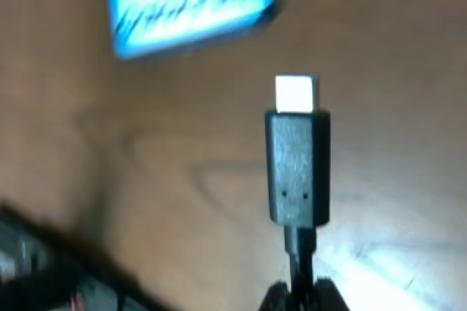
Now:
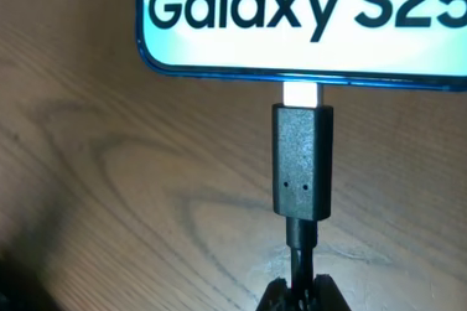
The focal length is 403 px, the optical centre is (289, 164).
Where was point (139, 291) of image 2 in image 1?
[176, 244]
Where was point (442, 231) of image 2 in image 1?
[386, 165]
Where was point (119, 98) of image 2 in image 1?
[133, 97]
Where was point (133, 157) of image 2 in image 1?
[152, 143]
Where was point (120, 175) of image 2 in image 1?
[146, 158]
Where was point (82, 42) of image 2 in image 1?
[96, 55]
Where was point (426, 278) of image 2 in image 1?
[378, 202]
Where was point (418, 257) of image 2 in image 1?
[370, 188]
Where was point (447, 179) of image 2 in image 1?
[385, 124]
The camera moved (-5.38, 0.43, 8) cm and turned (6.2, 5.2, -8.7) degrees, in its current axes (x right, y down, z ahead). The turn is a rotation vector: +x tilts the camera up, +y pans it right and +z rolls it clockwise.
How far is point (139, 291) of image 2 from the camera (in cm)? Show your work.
Match in image 1: (176, 244)
Lens distortion: small
Corrected for the turn = (176, 244) rotated by (-6.2, -5.2, 8.7) degrees = (117, 272)
Disparity in x = 117 - 139 = -22 px
Pixels from centre = 117 - 289 = -172 px
Depth = (focal length · move right - pixels from centre · move ahead) / disparity = (403 · (-5.38) - (-172) · 8) / (-22) = (-2168.14 - (-1376)) / (-22) = -792.14 / (-22) = 36.0 cm
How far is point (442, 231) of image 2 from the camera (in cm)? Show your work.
Match in image 1: (386, 165)
Lens distortion: small
Corrected for the turn = (386, 165) rotated by (-6.2, -5.2, 8.7) degrees = (344, 220)
Disparity in x = 344 - 442 = -98 px
Pixels from centre = 344 - 289 = 55 px
Depth = (focal length · move right - pixels from centre · move ahead) / disparity = (403 · (-5.38) - 55 · 8) / (-98) = (-2168.14 - 440) / (-98) = -2608.14 / (-98) = 26.6 cm
